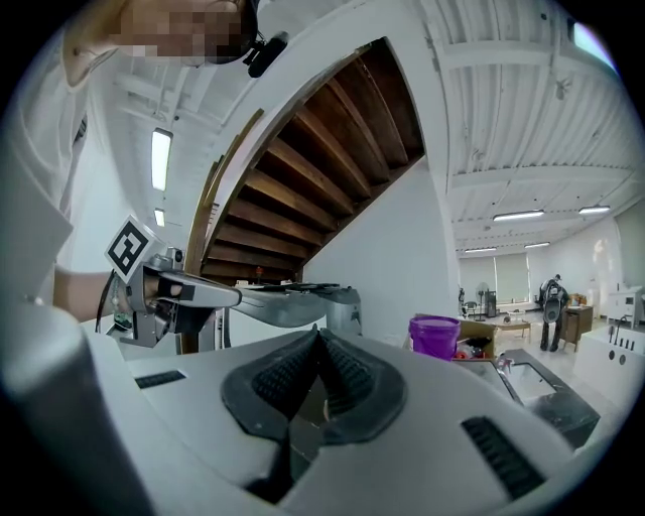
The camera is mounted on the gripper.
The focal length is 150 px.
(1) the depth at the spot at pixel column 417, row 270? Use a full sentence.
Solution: The estimated depth of the spot at pixel column 417, row 270 from the camera is 50.9 inches.
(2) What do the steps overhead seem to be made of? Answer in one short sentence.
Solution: They seem to be made of wood.
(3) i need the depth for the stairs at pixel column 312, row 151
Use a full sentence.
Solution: The range from the camera to the stairs at pixel column 312, row 151 is 40.0 inches.
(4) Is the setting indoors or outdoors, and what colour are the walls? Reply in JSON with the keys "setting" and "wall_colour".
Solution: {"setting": "indoors", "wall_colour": "white"}
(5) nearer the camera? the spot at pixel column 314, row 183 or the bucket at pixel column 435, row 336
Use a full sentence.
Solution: Comparing the spot at pixel column 314, row 183 and the bucket at pixel column 435, row 336, the smaller distance from the camera belongs to the bucket at pixel column 435, row 336.
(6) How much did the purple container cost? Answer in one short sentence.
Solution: The photo doesn't show what the purple container cost, so I can't tell.
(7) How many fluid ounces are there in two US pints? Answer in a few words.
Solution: 32 fluid ounces
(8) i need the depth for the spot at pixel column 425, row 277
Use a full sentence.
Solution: The camera sees the spot at pixel column 425, row 277 at a depth of 49.0 inches.
